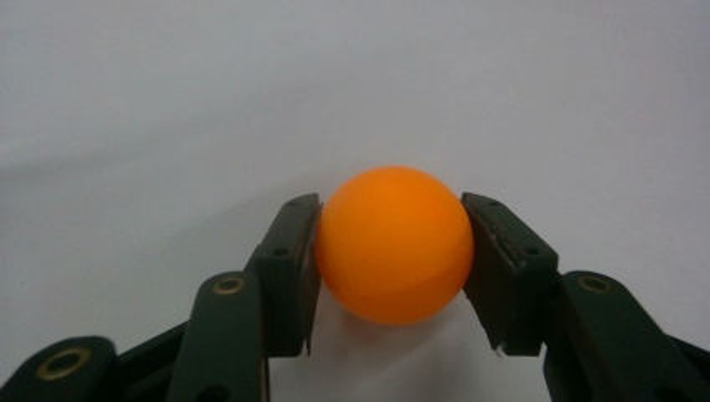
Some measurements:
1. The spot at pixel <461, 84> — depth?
16.4 centimeters.
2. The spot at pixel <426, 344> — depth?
10.9 centimeters.
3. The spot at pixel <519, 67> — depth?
17.6 centimeters.
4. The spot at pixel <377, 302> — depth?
7.4 centimeters.
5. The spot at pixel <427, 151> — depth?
14.3 centimeters.
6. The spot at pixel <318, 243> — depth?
8.3 centimeters.
